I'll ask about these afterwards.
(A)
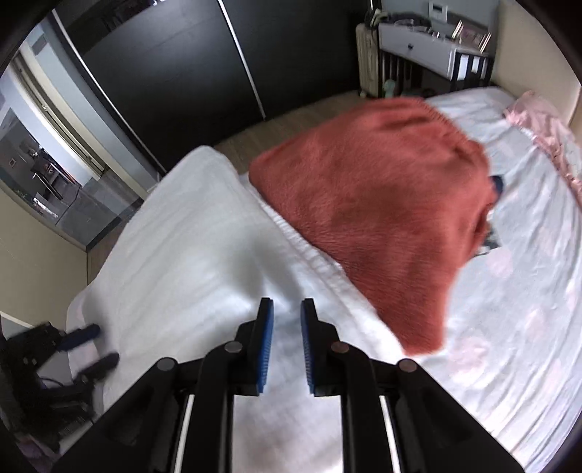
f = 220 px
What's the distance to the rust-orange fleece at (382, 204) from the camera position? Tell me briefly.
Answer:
Maybe 16.8 cm.
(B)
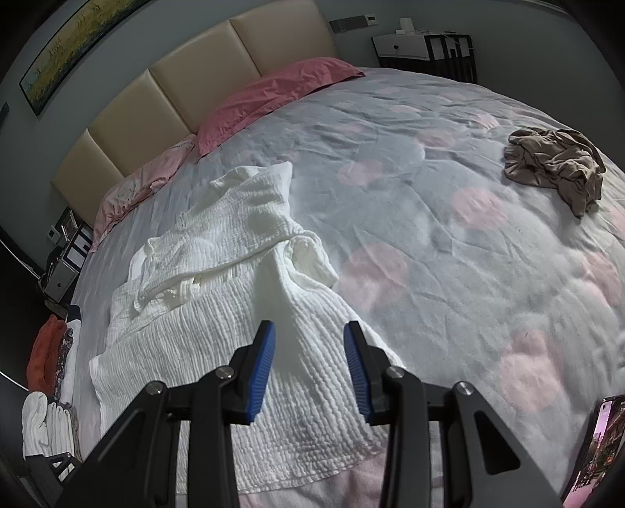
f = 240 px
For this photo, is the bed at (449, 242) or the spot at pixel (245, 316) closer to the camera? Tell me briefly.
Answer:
Pretty sure it's the bed at (449, 242).
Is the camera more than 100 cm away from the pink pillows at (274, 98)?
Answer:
no
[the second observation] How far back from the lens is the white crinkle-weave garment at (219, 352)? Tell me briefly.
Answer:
That's 24.1 cm.
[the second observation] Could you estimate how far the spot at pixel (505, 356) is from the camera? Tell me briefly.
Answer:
Close to 13.4 cm.
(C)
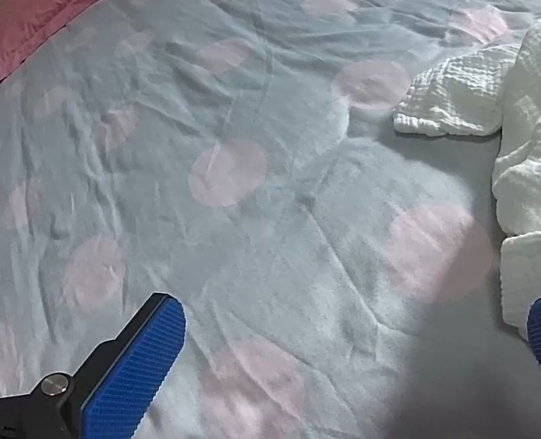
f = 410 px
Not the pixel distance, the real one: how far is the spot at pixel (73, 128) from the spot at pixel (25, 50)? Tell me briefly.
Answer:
Somewhere around 42.5 cm.
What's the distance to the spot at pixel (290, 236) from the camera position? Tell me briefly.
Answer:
Approximately 29.3 cm.
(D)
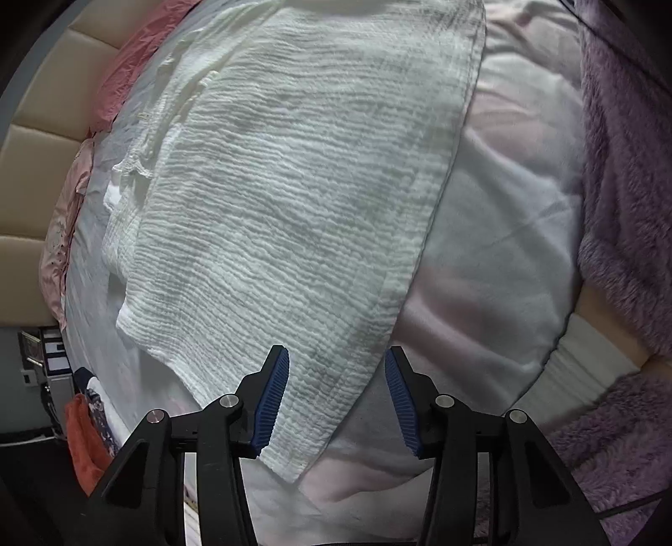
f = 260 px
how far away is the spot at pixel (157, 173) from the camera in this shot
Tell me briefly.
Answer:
About 20.6 cm.
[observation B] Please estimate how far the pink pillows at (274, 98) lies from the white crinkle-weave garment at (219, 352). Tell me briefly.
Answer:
I'd say 89.7 cm.
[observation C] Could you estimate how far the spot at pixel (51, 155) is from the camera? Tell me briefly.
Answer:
It's 45.9 cm away.
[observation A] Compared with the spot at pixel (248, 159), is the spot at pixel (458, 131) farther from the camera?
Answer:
no
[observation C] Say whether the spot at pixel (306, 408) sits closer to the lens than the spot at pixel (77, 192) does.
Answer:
yes
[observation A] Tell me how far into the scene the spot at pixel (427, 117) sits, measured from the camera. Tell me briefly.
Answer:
It's 22.2 cm away.
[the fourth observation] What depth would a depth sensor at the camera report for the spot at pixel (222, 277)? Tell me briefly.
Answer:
The spot at pixel (222, 277) sits about 18.6 cm away.
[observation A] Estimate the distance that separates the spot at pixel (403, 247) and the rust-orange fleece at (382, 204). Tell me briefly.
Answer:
~4.1 cm
